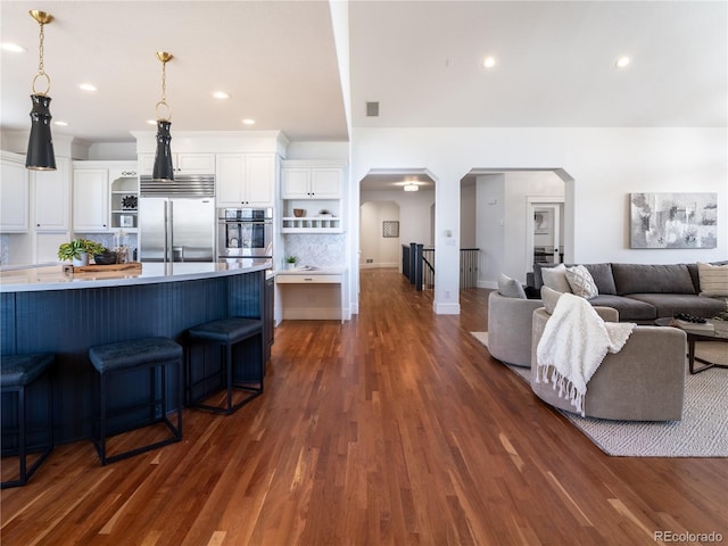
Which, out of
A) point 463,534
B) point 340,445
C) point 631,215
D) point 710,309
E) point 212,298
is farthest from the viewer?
point 631,215

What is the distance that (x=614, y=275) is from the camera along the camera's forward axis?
534cm

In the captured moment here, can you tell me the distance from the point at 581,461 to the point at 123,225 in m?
6.34

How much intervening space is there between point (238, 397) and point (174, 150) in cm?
392

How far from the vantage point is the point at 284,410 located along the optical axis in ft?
9.20

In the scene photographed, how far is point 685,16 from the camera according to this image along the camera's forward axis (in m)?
4.23

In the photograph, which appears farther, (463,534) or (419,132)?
(419,132)

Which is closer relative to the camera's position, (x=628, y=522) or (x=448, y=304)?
(x=628, y=522)

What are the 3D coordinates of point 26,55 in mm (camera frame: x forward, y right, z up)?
(3154, -2811, 1816)

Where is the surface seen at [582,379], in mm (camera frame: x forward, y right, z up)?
(2521, 1459, -709)

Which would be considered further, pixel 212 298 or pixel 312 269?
pixel 312 269

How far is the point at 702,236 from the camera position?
6.32 m

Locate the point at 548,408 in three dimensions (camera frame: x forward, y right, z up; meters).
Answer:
(2.81, 1.37, -1.01)

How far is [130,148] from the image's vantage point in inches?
238

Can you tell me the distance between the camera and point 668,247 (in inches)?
249

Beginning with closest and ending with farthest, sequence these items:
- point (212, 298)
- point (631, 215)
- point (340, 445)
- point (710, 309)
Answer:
point (340, 445)
point (212, 298)
point (710, 309)
point (631, 215)

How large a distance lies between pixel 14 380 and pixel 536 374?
3.24 metres

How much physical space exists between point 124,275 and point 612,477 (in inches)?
120

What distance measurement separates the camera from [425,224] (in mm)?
13930

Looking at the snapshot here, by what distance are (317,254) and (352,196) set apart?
114 cm

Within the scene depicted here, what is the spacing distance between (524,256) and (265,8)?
26.5 ft

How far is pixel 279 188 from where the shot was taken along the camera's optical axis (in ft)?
18.4

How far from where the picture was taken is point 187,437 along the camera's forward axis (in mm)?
2395
